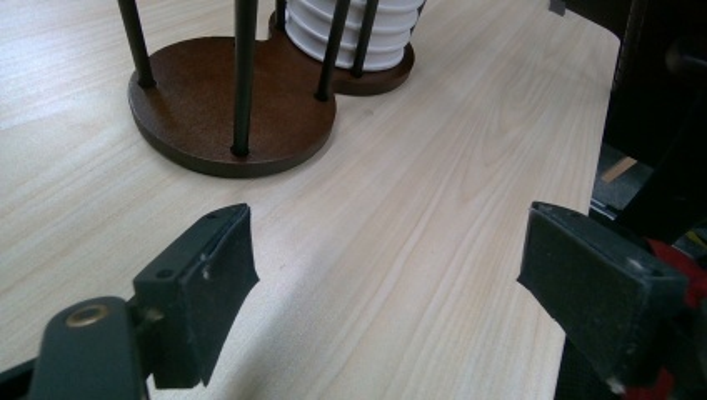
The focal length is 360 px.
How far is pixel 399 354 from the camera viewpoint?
0.148 meters

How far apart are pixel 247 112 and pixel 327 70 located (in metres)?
0.065

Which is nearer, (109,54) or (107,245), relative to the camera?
(107,245)

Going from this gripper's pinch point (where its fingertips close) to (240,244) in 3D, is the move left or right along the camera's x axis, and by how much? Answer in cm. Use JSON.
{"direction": "left", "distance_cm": 3.9}

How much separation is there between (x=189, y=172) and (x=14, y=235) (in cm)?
6.8

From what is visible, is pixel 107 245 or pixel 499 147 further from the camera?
pixel 499 147

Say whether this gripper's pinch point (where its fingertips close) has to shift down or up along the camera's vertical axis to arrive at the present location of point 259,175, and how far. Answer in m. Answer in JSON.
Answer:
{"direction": "up", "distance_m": 0.020}

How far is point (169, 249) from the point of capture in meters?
0.076

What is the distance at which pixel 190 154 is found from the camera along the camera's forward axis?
166 millimetres

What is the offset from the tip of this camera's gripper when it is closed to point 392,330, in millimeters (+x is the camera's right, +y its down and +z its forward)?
(7, 48, 39)

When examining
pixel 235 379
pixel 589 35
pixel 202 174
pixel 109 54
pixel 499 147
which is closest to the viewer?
pixel 235 379

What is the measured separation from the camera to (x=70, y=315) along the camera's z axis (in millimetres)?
61

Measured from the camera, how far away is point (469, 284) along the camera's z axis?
176 mm

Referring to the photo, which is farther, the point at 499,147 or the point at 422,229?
the point at 499,147

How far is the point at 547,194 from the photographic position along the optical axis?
9.14 inches

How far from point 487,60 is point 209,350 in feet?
1.073

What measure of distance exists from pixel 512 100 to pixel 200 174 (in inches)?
9.55

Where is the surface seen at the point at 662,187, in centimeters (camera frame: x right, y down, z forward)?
(34.5, -1.4, 40.1)

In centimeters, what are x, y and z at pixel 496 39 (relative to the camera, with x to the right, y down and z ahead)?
(13.9, -15.8, 35.2)

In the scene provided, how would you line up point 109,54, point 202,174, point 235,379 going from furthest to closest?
point 109,54 > point 202,174 > point 235,379

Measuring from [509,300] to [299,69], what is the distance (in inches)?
6.96

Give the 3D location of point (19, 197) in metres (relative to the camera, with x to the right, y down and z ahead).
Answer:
(-0.136, -0.001, 0.146)

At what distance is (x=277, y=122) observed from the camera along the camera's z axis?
0.630ft

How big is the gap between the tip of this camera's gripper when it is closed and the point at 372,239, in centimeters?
6.5

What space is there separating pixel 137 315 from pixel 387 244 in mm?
126

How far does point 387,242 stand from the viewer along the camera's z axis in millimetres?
178

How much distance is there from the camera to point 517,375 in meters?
0.155
